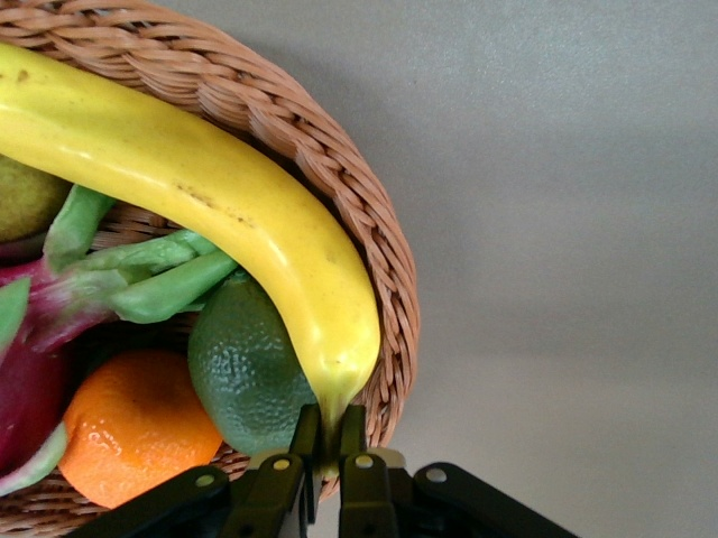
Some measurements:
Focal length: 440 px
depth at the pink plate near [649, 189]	no pink plate in view
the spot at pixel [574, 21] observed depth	19.6 centimeters
